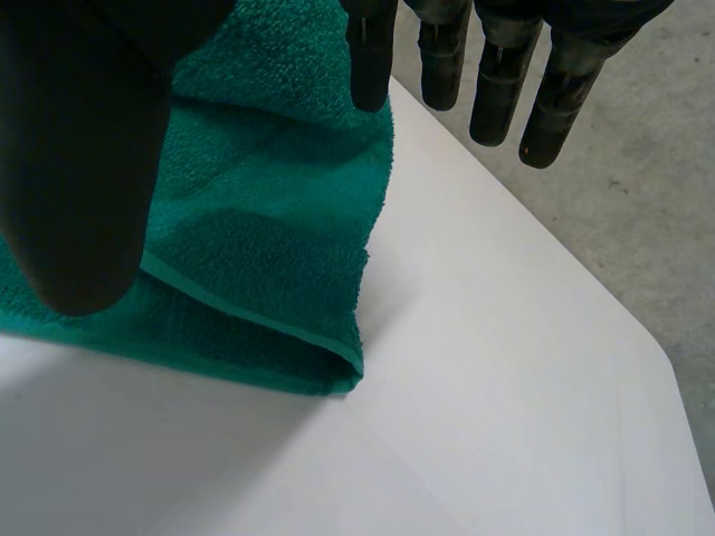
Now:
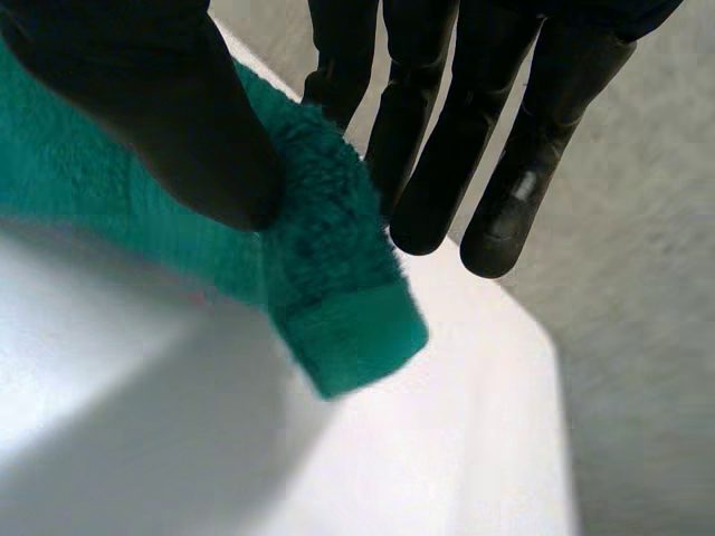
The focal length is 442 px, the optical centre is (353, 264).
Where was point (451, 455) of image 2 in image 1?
[606, 488]
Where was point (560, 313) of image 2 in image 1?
[678, 325]
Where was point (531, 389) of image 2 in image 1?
[660, 411]
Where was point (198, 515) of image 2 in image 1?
out of view
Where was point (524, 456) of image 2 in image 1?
[672, 492]
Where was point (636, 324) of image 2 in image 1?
out of view
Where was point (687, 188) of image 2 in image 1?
out of view
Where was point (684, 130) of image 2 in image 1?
out of view
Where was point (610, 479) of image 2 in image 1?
out of view
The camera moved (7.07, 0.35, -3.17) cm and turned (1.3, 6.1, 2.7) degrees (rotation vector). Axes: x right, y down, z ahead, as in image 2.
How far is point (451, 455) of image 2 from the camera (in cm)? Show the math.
Same point in image 1: (606, 488)
Lens distortion: small
Without the rotation = (606, 488) rotated by (-1.3, -6.1, -2.7) degrees = (559, 478)
Disparity in x = 559 - 451 = 108 px
Pixels from centre = 559 - 353 = 206 px
Depth = (focal length * move right - pixels from centre * move ahead) / disparity = (442 * 7.07 - 206 * (-3.17)) / 108 = (3124.94 - (-653.02)) / 108 = 3777.96 / 108 = 35.0 cm
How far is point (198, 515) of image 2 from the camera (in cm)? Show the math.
Same point in image 1: out of view, so can't triangulate
Depth by eye ~ 20.2 cm
